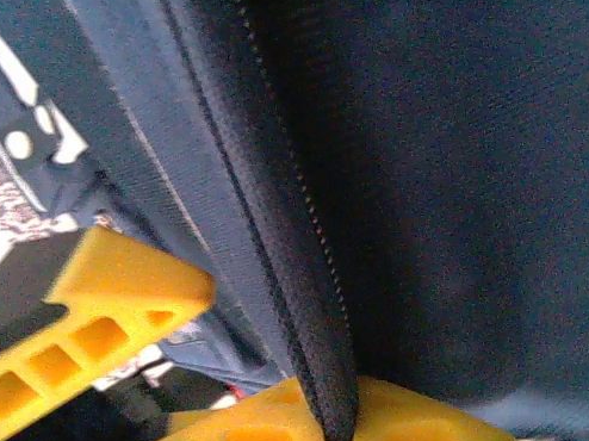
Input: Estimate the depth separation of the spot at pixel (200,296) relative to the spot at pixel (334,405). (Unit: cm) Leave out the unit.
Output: 5.0
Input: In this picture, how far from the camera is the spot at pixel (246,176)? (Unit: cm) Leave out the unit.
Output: 6.5
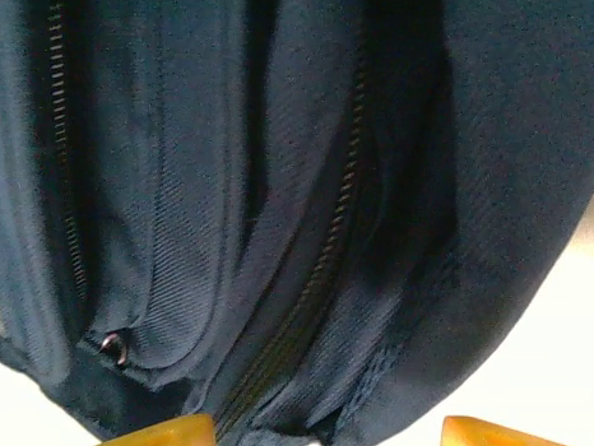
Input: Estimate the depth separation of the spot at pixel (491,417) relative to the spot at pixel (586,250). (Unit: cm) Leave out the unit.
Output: 2.8
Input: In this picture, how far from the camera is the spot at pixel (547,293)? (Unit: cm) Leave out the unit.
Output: 12.5
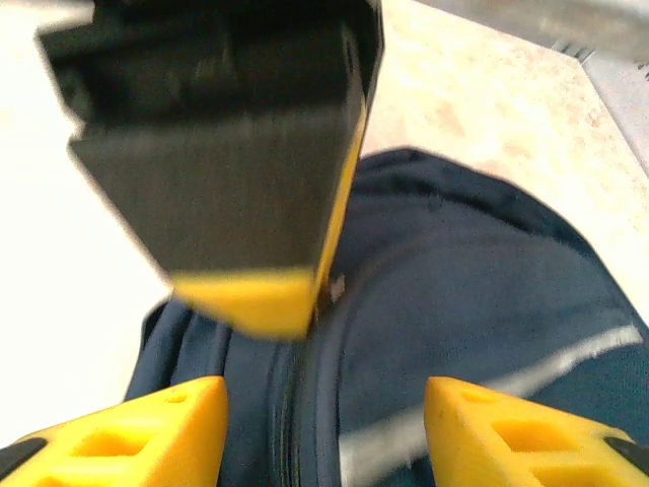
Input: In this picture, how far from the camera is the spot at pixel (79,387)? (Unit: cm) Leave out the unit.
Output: 17.9
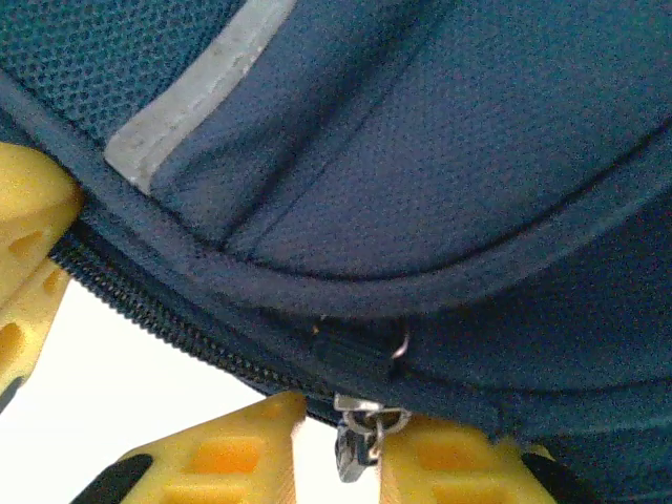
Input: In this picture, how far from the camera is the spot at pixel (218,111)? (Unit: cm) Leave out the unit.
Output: 6.9
